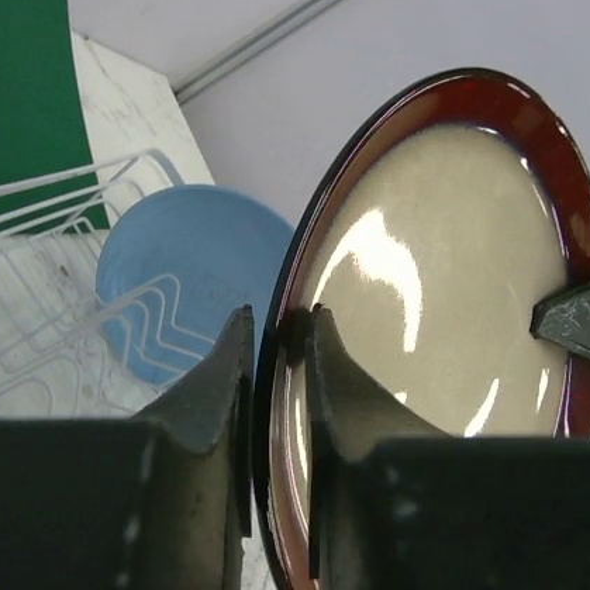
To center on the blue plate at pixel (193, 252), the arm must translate left.
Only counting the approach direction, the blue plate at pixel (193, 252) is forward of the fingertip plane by 0.205 metres.
